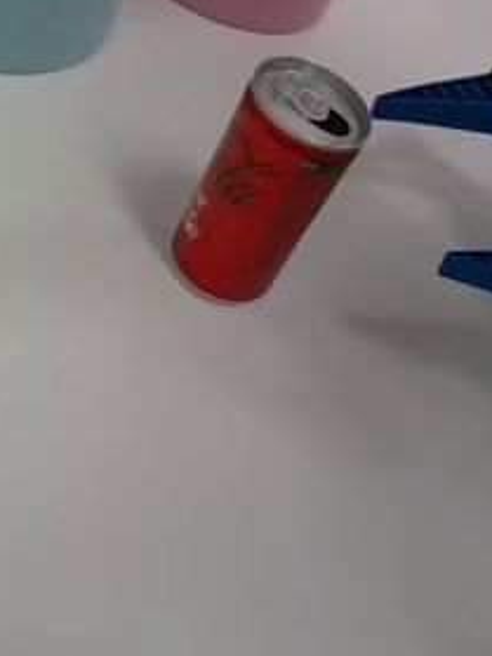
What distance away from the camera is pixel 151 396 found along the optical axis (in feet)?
1.257

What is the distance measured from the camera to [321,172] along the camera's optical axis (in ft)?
1.206

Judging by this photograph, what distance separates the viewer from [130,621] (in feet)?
1.045

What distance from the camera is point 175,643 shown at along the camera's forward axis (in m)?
0.320

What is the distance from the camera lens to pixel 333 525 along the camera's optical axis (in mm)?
375

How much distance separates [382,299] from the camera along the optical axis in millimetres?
476

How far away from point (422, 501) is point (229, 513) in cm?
9.1

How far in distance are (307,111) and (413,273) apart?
15.7 centimetres

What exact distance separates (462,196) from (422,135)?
0.051 metres

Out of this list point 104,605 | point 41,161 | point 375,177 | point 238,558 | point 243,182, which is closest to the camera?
point 104,605

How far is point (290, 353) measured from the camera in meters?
0.428

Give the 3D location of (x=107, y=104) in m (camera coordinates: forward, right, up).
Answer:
(0.483, -0.072, 0.115)

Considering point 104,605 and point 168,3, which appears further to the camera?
point 168,3

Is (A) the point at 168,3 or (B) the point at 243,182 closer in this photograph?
(B) the point at 243,182

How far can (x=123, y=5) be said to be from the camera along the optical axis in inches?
21.34

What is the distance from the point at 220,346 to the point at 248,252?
1.76 inches

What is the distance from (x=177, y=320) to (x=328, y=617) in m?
0.145

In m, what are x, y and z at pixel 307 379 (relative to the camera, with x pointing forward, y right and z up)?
(0.421, 0.028, -0.024)

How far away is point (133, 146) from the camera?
1.547 feet

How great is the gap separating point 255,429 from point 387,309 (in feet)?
0.383

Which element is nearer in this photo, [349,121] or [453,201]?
[349,121]

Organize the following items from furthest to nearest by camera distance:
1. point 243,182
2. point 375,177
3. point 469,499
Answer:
point 375,177
point 469,499
point 243,182

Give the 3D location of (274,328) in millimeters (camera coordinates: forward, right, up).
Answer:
(434, 13, 0)
